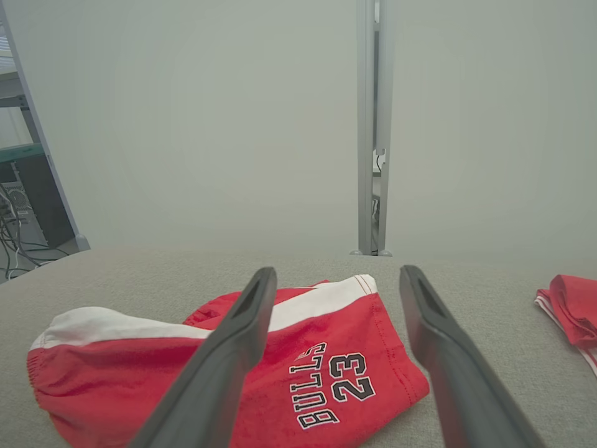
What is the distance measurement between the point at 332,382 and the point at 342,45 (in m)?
0.693

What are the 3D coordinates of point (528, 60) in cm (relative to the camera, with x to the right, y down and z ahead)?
(45.4, -32.7, 57.3)

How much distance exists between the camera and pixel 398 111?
0.691 meters

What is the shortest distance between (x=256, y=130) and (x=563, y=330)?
0.742m

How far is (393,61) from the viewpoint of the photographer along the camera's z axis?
0.664 m

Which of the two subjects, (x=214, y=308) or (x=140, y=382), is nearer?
(x=140, y=382)

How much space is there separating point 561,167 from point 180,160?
95.1 centimetres

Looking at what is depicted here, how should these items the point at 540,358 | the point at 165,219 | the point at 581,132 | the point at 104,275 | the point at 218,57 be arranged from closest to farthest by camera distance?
the point at 540,358 < the point at 104,275 < the point at 581,132 < the point at 218,57 < the point at 165,219

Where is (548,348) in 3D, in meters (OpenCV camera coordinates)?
(0.237, 0.118, 0.255)

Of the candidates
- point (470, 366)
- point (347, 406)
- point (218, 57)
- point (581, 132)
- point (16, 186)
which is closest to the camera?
point (470, 366)

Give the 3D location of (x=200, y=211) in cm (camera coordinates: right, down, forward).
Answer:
(-28.9, -3.3, 95.3)

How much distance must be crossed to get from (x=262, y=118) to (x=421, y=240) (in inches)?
20.05

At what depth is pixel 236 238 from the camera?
3.095 ft

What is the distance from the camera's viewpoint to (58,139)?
3.377 ft

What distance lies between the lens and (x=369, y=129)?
2.381ft

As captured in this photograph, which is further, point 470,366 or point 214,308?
point 214,308

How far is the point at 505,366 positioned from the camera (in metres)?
0.242

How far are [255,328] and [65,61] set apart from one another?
1150 millimetres

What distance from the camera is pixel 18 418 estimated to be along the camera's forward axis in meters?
0.254

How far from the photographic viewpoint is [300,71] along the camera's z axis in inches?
28.83

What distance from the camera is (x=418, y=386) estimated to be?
206mm

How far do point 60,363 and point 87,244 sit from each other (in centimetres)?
108.6

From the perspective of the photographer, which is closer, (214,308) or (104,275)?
(214,308)
